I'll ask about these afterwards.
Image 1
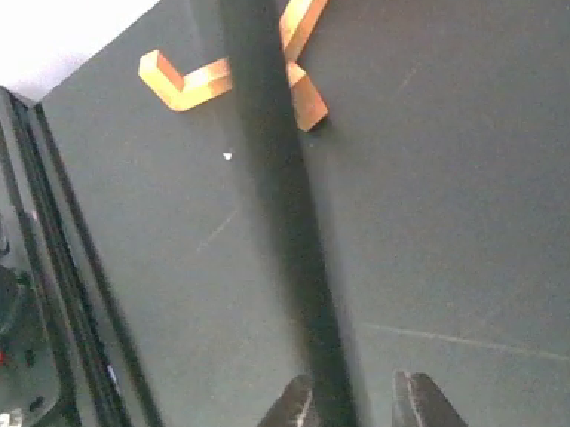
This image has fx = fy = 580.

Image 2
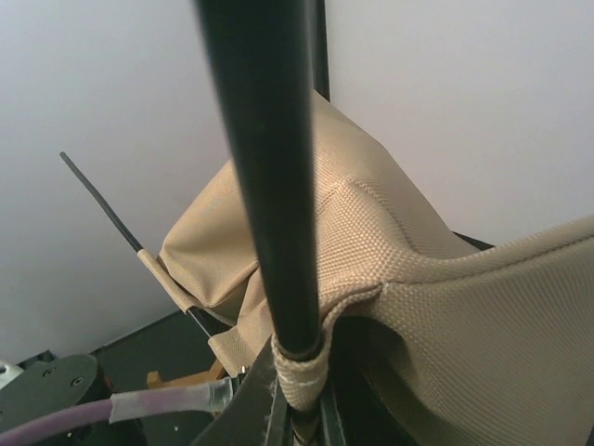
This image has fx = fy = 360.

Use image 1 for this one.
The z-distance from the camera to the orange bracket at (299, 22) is 41.4 cm.
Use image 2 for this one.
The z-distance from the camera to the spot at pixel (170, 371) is 64.1 cm.
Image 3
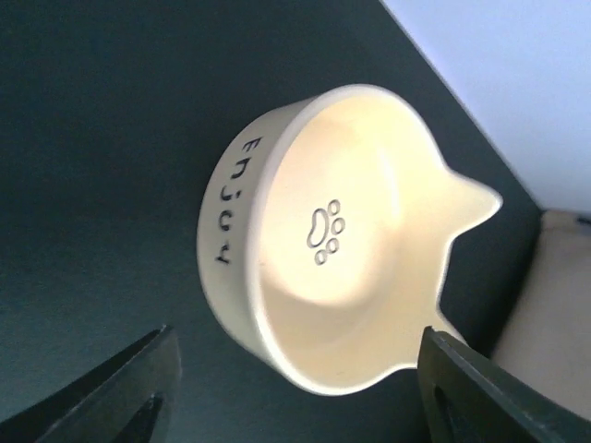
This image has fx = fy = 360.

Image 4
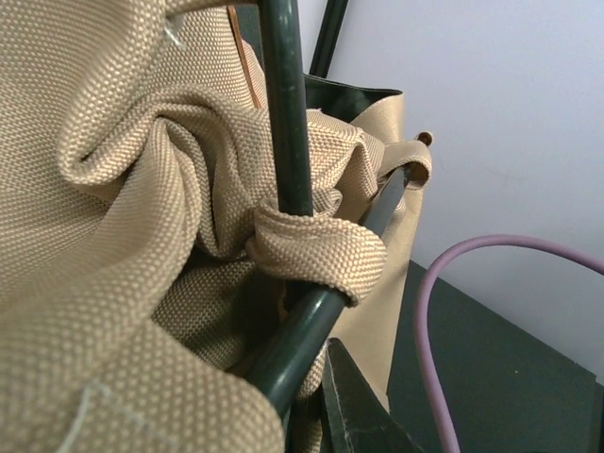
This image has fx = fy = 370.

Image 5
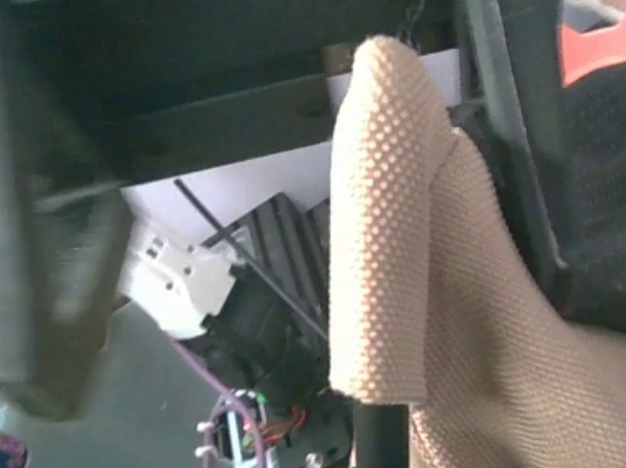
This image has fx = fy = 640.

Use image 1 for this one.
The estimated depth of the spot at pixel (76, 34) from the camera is 63.5 cm.
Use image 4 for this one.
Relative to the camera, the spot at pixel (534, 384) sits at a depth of 48.7 cm.
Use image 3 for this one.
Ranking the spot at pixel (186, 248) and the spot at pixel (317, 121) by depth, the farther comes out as the spot at pixel (317, 121).
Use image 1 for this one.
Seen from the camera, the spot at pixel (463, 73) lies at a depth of 33.6 cm.
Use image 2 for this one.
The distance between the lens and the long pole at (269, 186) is 4.3 cm.
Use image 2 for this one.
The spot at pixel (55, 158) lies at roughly 61.8 cm from the camera.
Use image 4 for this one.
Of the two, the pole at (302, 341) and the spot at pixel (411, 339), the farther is the spot at pixel (411, 339).
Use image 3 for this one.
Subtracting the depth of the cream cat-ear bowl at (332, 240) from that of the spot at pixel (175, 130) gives -4.3 cm.
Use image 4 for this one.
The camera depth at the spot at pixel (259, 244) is 8.2 cm.
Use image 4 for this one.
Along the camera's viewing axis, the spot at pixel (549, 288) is 59.7 cm out.
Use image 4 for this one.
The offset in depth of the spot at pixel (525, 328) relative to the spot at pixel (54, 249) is 53.6 cm.
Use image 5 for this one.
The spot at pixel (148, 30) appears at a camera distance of 12.5 cm.
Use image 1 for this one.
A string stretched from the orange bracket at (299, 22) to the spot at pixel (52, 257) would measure 24.0 cm.
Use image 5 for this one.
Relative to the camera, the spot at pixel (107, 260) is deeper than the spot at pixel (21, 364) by 3.5 cm.
